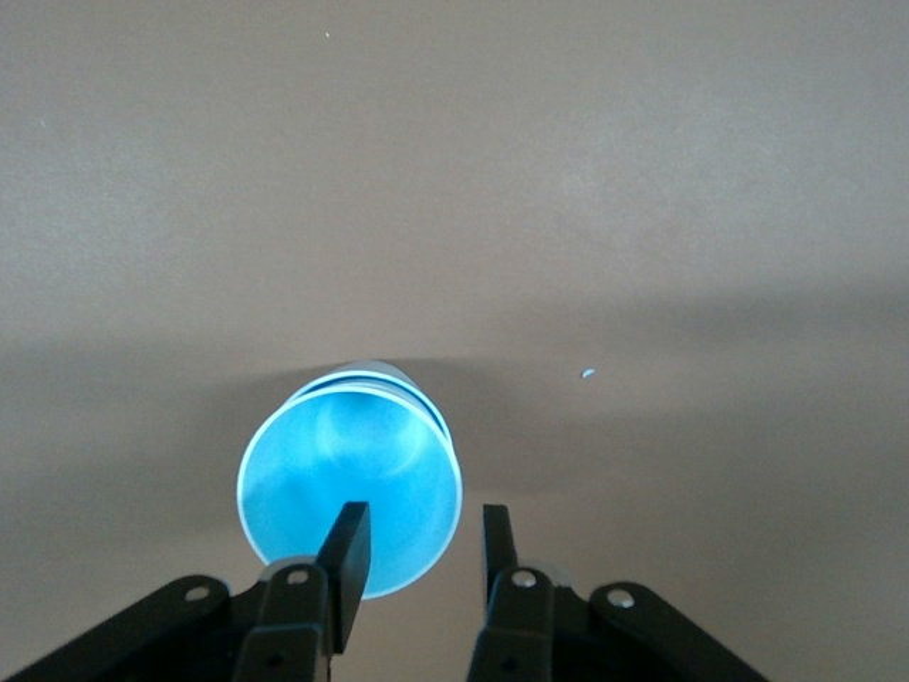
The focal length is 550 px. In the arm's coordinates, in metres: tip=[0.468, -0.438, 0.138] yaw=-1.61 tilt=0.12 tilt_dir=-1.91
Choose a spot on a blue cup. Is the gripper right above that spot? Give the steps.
Blue cup: at (358, 436)
Going straight down, the gripper lands at: (412, 438)
Error right in the image ~ -0.028 m
Error up in the image ~ 0.001 m
Image right, in the arm's axes = (cos(yaw), sin(yaw)) = (cos(-1.61), sin(-1.61)) = (-0.039, -0.999)
Image up, in the arm's axes = (-sin(yaw), cos(yaw)) = (0.999, -0.039)
Move = error right * image right + error up * image up = -0.028 * (-0.039, -0.999) + 0.001 * (0.999, -0.039) = (0.002, 0.028) m
New position = tip + move = (0.468, -0.438) + (0.002, 0.028) = (0.470, -0.410) m
Length of the move = sqrt(0.002**2 + 0.028**2) = 0.028 m
Lined up (within 0.02 m)? 0.028 >= 0.02, so no
